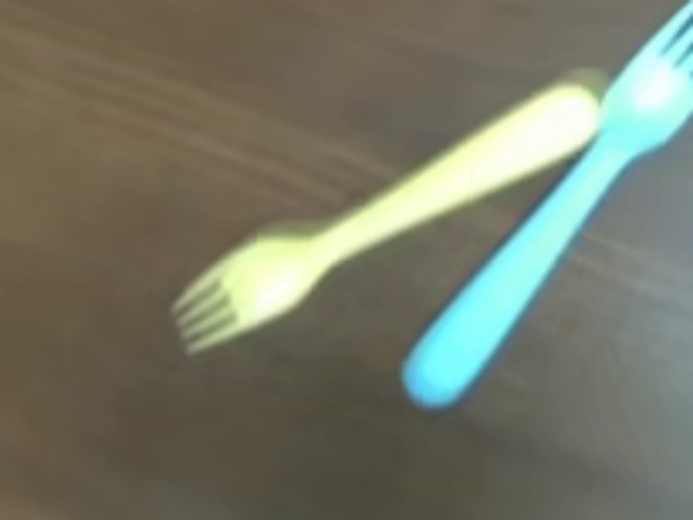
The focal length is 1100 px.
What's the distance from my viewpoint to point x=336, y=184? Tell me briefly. Depth: 0.383m.
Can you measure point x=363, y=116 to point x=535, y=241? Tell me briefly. Roughly 0.073m in a straight line.
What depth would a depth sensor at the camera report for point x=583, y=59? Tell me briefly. Roughly 0.369m from the viewpoint.
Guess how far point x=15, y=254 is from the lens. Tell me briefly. About 0.405m from the camera.
